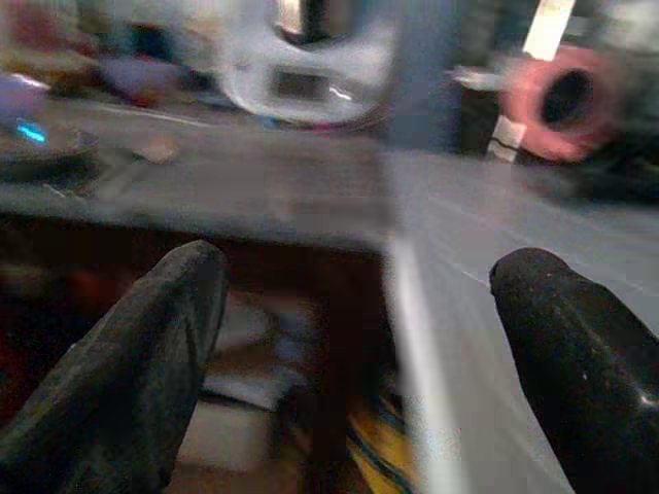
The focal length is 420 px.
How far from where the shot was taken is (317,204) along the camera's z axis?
43.5 cm

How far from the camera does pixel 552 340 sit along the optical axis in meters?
0.073

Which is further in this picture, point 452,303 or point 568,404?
point 452,303

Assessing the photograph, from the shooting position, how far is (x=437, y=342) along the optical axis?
0.250 metres

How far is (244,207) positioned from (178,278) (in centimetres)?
34.4

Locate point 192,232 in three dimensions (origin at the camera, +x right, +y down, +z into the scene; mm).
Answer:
(-121, -9, 368)

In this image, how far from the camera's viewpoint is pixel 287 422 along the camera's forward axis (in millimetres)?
813

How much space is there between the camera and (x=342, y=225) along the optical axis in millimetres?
398

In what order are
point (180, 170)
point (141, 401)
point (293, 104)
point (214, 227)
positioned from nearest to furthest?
point (141, 401)
point (214, 227)
point (180, 170)
point (293, 104)

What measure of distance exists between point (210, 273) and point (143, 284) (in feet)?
0.049

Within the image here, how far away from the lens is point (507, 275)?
0.308 feet

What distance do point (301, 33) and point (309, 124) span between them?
144 mm

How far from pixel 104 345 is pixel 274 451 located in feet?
2.875

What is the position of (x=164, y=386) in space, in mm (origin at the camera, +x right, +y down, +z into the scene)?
(-26, 23, 66)

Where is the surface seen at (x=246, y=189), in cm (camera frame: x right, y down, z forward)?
(-8.9, -5.6, 44.9)

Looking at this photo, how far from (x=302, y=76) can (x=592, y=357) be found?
71.0cm

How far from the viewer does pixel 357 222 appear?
40.7 cm

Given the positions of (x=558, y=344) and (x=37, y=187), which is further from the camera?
(x=37, y=187)

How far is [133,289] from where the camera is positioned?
0.247 feet

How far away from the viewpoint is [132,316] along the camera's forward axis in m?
0.067

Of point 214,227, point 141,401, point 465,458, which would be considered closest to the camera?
point 141,401

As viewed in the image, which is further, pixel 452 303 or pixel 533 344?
pixel 452 303

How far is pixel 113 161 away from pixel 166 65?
0.471 metres
